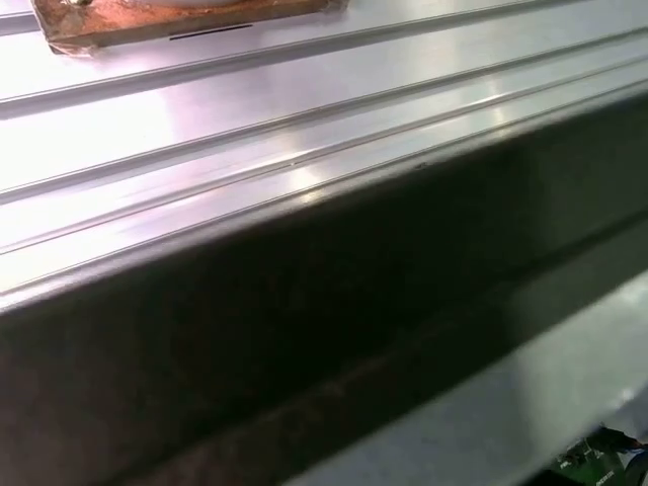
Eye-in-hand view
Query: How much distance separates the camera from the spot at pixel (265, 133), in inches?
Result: 8.1 inches
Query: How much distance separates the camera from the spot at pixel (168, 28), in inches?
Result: 7.7 inches
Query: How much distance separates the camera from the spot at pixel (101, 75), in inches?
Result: 7.3 inches
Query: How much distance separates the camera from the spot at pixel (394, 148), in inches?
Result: 8.9 inches
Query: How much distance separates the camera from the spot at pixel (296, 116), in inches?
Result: 8.4 inches
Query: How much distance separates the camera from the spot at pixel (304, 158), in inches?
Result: 8.3 inches
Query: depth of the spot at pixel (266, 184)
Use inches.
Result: 8.0 inches
